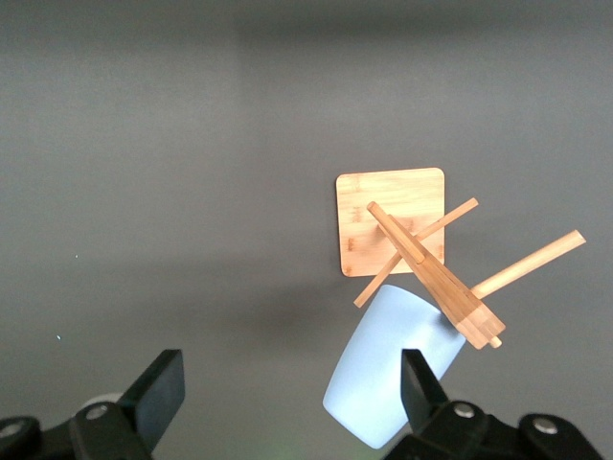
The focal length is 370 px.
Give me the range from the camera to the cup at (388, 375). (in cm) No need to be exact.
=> 26 cm
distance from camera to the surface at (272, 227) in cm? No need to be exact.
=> 58 cm
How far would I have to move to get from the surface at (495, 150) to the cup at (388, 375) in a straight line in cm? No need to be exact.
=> 43 cm
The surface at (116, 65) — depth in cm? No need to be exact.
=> 53 cm
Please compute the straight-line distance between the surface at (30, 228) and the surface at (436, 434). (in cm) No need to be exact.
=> 69 cm
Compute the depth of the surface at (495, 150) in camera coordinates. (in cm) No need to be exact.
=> 55 cm
